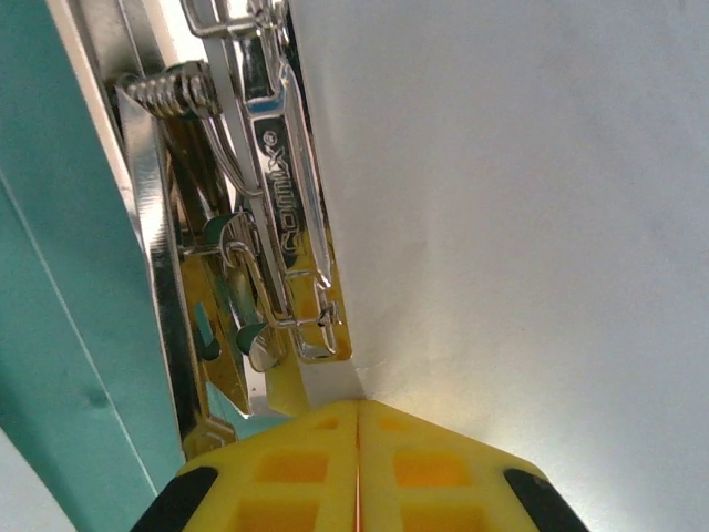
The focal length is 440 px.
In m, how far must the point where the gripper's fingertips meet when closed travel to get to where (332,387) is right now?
0.014

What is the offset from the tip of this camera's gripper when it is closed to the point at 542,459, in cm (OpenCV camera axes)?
(4.2, 1.1, 0.5)

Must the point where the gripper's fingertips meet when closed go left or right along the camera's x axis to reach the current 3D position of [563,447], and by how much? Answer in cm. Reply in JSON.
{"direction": "right", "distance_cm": 4.7}

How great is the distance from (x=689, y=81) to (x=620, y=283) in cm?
3.6

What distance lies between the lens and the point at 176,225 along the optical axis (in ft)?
0.208

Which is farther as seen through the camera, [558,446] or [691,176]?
[558,446]

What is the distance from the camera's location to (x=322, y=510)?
2.14 inches

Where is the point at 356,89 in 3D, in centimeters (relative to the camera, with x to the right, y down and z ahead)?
(0.1, -2.7, 6.7)

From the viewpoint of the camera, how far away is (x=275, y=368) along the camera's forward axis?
0.079m

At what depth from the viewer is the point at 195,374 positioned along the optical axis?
6.6cm

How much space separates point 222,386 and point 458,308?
1.79 inches

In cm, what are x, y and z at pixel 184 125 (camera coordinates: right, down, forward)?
(-2.4, -2.0, 6.2)

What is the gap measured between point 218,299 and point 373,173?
3.3cm

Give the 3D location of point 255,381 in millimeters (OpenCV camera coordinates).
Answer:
(-18, 21, 80)

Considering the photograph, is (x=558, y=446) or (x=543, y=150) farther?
(x=558, y=446)

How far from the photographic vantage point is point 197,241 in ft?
0.222

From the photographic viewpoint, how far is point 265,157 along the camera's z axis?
65 mm

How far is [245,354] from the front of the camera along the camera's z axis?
0.075 metres

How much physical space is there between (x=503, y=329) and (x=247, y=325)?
4.9cm

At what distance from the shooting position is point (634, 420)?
0.319ft

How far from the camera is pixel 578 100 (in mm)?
70

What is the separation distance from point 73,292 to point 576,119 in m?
0.091
